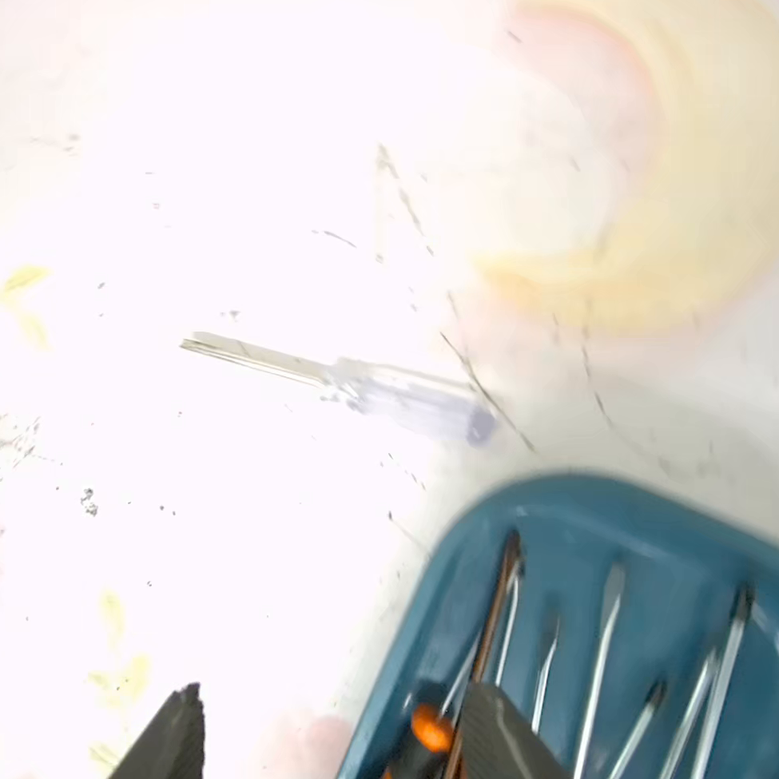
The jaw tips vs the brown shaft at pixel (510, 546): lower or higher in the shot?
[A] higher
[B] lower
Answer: B
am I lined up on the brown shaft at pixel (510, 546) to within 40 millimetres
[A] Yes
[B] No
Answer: B
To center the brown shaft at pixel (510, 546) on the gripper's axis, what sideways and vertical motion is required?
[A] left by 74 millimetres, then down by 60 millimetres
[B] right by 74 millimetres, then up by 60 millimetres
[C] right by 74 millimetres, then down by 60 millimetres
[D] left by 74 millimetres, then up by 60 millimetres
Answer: C
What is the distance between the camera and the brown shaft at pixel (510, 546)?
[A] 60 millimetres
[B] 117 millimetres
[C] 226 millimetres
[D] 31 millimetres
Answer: C
